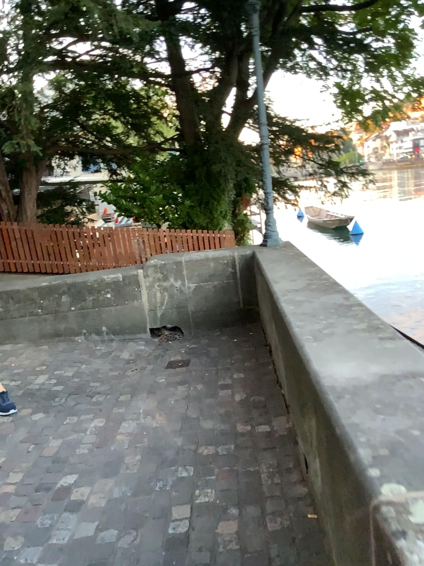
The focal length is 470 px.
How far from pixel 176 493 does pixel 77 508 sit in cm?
47

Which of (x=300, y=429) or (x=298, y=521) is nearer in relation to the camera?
(x=298, y=521)

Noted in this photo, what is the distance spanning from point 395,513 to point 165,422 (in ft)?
7.06

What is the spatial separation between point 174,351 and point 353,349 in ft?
8.79

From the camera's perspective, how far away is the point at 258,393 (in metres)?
3.29

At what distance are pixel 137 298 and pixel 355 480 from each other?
397 centimetres

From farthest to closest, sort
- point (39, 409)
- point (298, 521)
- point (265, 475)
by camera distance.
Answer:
point (39, 409)
point (265, 475)
point (298, 521)

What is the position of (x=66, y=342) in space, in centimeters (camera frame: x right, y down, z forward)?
(-149, 68, 486)

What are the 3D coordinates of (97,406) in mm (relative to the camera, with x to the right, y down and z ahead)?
(-804, 918, 3322)

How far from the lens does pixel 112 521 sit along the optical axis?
2.10 metres

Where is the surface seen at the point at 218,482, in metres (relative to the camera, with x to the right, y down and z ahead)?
(0.04, 1.00, 2.29)

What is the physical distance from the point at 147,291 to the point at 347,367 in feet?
11.2

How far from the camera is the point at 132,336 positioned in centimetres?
496

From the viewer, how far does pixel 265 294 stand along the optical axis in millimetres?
3689

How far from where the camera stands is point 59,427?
306 cm

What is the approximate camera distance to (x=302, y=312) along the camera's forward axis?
2480mm

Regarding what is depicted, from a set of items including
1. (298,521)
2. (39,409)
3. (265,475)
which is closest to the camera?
(298,521)

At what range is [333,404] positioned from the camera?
1505mm

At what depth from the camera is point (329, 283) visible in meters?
3.04

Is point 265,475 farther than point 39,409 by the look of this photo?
No

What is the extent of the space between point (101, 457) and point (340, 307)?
1.56 meters

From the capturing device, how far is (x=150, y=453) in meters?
2.63
